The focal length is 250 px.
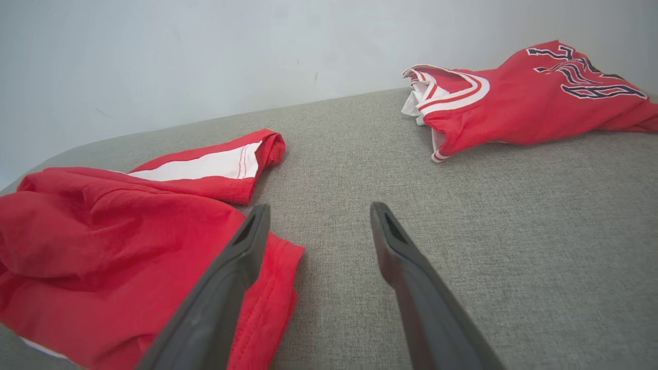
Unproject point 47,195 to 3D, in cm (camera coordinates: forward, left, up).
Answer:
(19.9, 23.4, -1.0)

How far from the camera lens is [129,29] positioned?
0.481m

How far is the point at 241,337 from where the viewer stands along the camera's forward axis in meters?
0.110

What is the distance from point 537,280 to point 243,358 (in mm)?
152

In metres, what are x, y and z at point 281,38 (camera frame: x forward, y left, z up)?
(0.472, 0.088, 0.271)

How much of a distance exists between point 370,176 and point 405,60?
0.368 meters

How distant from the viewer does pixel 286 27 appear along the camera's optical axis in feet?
1.507

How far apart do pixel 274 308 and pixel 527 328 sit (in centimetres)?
12.3

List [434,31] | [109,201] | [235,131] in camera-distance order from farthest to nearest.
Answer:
1. [434,31]
2. [235,131]
3. [109,201]

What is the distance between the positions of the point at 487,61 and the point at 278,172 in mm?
467

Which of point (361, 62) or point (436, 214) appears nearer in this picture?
point (436, 214)

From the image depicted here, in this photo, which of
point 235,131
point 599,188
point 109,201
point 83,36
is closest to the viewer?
point 599,188

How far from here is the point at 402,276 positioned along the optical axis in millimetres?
76

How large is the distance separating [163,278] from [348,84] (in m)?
0.463

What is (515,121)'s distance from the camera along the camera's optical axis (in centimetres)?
18.9

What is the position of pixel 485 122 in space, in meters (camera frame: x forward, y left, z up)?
(0.193, -0.121, 0.047)

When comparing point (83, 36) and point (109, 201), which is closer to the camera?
point (109, 201)

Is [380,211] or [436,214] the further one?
[436,214]

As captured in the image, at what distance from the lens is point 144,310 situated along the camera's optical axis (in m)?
0.141

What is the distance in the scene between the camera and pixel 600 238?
0.139m

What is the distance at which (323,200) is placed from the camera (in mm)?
200

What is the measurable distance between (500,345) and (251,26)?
55.2 centimetres

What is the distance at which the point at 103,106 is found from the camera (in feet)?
1.936
